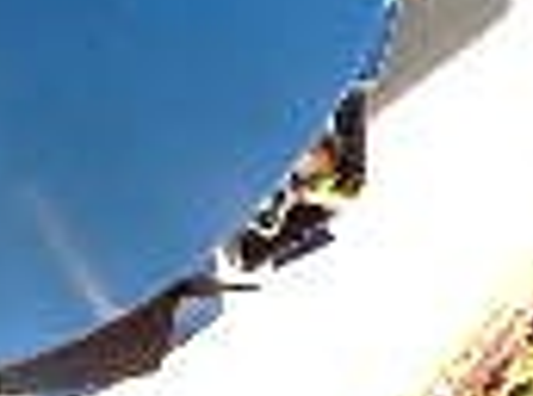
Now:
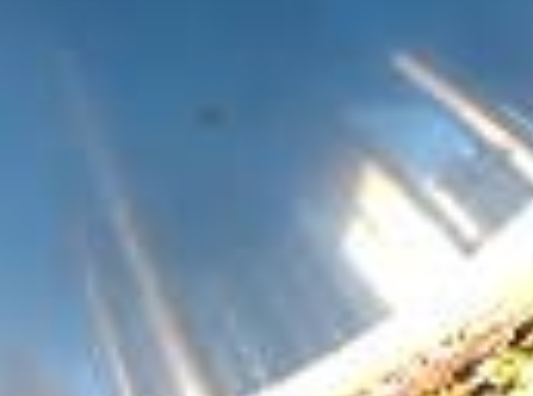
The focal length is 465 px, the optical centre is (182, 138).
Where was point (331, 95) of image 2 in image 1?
[136, 33]
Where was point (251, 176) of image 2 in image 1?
[114, 69]
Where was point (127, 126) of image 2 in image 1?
[62, 48]
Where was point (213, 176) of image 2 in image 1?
[99, 69]
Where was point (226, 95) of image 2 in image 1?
[93, 35]
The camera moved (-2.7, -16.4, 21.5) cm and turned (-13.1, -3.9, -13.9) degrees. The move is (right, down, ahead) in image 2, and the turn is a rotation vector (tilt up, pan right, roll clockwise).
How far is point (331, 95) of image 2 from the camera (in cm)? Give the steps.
Match in image 1: (136, 33)
Lens distortion: small
With the camera's turn undone = (136, 33) rotated by (13.1, 3.9, 13.9) degrees = (207, -91)
Shift in y = -91 − 95 = -186 px
Pixels from centre = -91 − 138 = -229 px
Depth = (focal length × move down − pixels from centre × move ahead) ÷ shift = (465 × (-16.4) − (-229) × 21.5) ÷ (-186) = (-7626 − (-4923.5)) ÷ (-186) = -2702.5 ÷ (-186) = 14.5 cm
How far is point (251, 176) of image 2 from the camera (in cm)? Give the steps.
Match in image 1: (114, 69)
Lens distortion: small
With the camera's turn undone = (114, 69) rotated by (13.1, 3.9, 13.9) degrees = (175, -55)
Shift in y = -55 − 176 = -231 px
Pixels from centre = -55 − 138 = -193 px
Depth = (focal length × move down − pixels from centre × move ahead) ÷ shift = (465 × (-16.4) − (-193) × 21.5) ÷ (-231) = (-7626 − (-4149.5)) ÷ (-231) = -3476.5 ÷ (-231) = 15.0 cm
